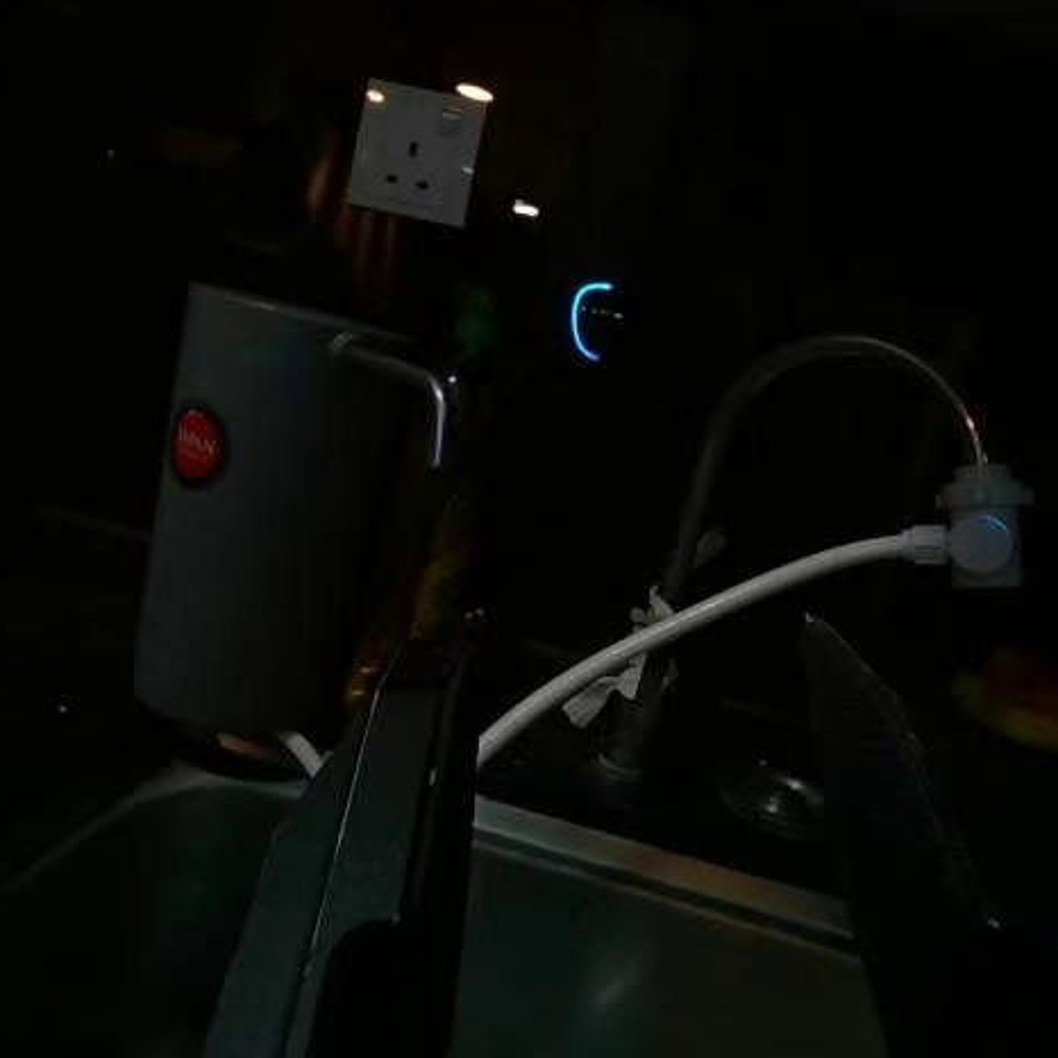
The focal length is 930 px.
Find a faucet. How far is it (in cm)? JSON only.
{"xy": [834, 348], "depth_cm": 49.6}
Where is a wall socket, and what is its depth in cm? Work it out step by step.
Position in the image: (416, 144)
Edges: (403, 215), (428, 89)
Size in the image = sqrt((428 - 403)^2 + (215 - 89)^2) = 128 px
Physical size: about 8.1 cm
Distance = focal length * physical size / size in the image = 930 * 8.1 / 128 = 58.9 cm
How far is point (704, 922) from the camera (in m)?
0.494
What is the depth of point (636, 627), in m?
0.572
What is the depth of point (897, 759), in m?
0.083
